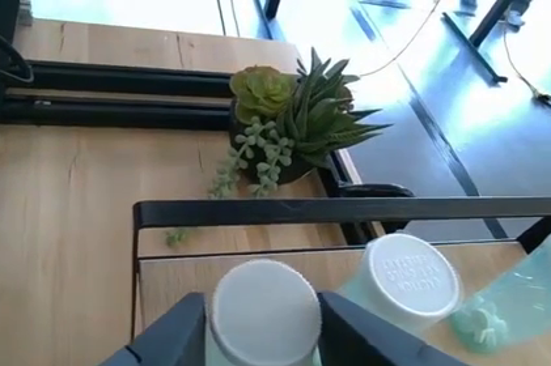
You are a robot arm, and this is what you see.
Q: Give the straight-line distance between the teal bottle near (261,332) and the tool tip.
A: 1.3 cm.
